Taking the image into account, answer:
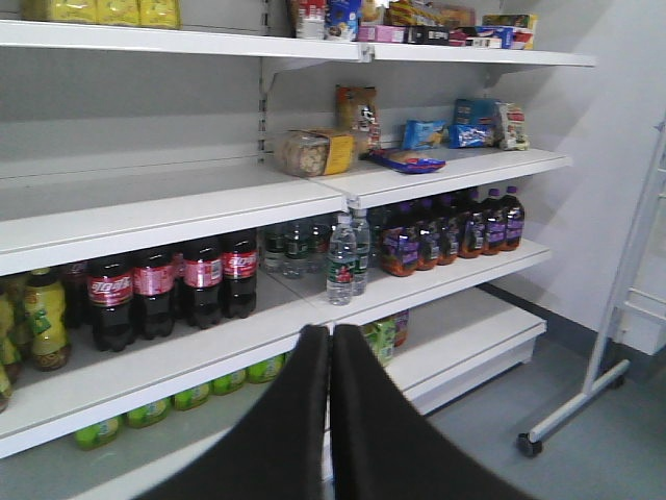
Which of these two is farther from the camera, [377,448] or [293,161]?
[293,161]

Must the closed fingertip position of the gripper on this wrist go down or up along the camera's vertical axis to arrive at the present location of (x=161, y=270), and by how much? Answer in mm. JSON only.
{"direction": "down", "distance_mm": 40}

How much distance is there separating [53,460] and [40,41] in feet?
2.762

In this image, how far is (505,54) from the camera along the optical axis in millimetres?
1238

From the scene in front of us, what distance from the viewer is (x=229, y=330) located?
3.620 ft

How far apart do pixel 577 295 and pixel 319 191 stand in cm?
122.7

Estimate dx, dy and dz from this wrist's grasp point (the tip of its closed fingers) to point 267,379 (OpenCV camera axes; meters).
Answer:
(-0.159, 0.341, 1.197)

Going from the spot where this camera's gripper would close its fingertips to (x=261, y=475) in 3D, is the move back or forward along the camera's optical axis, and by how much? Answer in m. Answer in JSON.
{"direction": "back", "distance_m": 0.058}

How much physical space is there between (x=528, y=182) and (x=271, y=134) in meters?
1.076

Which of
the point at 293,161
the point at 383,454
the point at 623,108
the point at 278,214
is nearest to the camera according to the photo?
the point at 383,454

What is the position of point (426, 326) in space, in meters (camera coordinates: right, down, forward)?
(0.308, 0.296, 1.654)

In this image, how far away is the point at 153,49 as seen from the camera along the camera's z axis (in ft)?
2.403

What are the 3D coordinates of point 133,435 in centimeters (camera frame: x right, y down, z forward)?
(-42.9, 44.0, 113.5)

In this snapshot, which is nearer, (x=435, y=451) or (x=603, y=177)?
(x=435, y=451)

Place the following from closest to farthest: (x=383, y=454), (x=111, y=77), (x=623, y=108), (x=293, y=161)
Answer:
(x=383, y=454) < (x=111, y=77) < (x=293, y=161) < (x=623, y=108)

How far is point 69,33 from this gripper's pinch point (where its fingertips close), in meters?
0.695

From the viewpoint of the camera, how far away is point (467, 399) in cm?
159.7

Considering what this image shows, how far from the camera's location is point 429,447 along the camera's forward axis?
0.071m

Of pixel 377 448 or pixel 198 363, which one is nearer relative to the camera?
pixel 377 448

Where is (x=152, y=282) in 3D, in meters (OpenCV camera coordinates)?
(-0.345, 0.094, 1.004)

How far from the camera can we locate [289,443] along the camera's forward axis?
0.071 meters

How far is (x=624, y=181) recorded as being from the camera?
1.650 m

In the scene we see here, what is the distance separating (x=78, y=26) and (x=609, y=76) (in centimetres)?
156.1

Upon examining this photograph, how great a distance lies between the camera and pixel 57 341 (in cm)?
93.0

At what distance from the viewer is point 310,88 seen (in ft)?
4.402

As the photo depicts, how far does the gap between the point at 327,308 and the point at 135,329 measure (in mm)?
423

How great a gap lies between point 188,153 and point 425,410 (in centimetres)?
96.1
